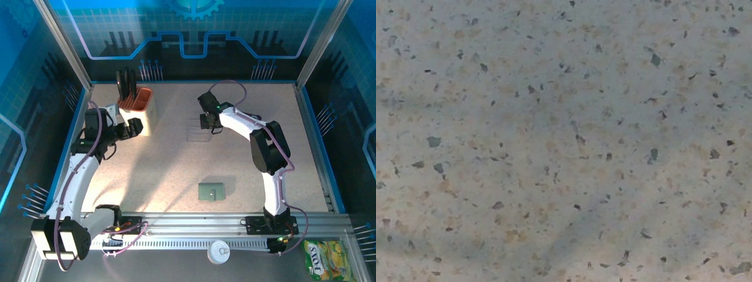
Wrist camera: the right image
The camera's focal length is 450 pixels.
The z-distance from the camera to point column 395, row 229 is 5 inches.
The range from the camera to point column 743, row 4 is 6 inches.
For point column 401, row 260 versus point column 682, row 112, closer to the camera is point column 401, row 260.
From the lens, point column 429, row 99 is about 6 inches away.
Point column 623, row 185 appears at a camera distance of 6 inches.
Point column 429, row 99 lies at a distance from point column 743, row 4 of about 4 inches.
